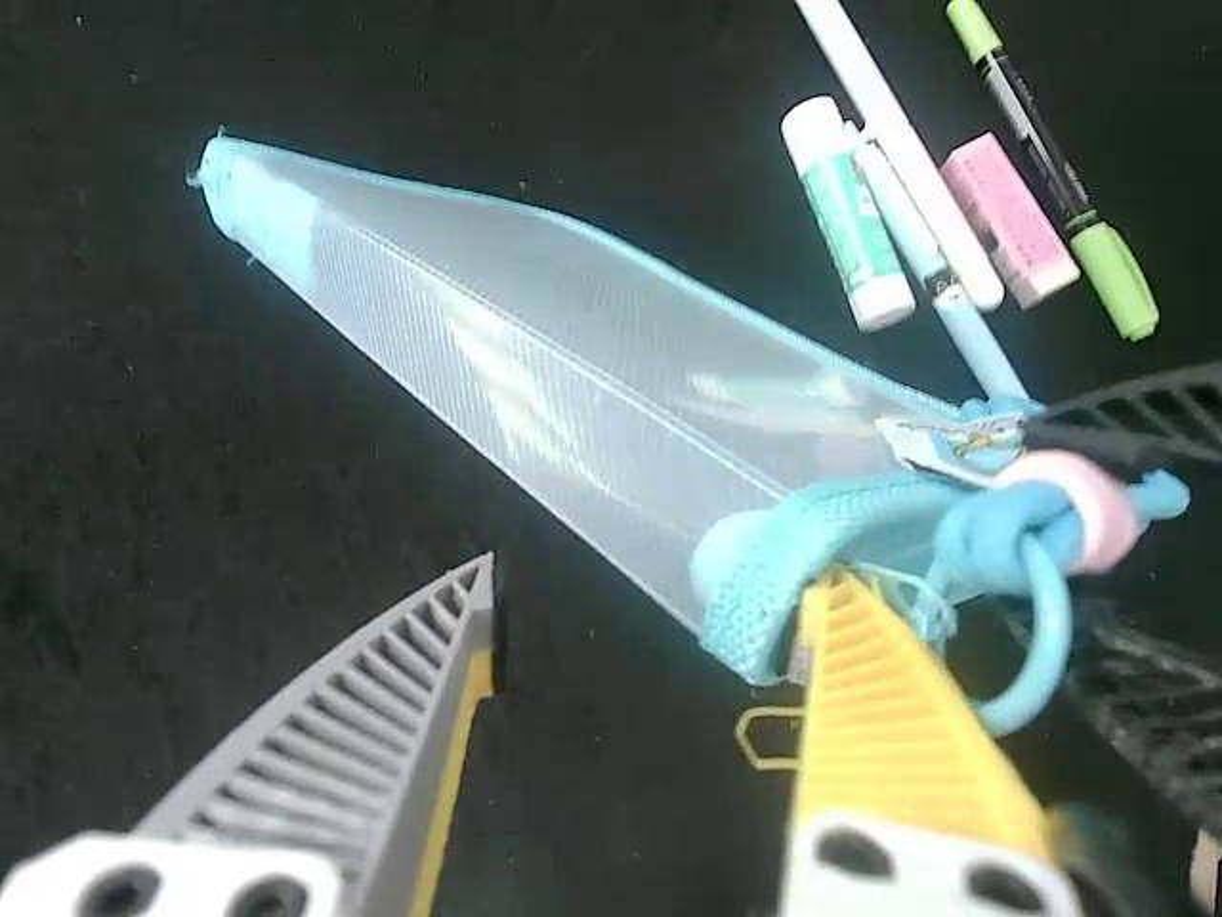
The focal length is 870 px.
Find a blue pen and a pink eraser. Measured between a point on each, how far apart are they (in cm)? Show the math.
Blue pen: pixel (959, 321), depth ≈ 26.1 cm
Pink eraser: pixel (1011, 218), depth ≈ 26.2 cm
Difference in the image plane ≈ 3.5 cm
Depth difference = 26.2 - 26.1 = 0.1 cm
Straight-line distance = sqrt(difference in the image plane^2 + depth difference^2) = sqrt(3.5^2 + 0.1^2) = 3.5 cm
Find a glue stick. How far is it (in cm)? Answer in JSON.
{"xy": [850, 214], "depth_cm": 26.2}
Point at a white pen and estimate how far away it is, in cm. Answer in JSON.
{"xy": [898, 155], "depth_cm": 27.1}
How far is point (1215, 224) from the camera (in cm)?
26.8
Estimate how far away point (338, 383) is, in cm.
28.6
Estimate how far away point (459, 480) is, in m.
0.277
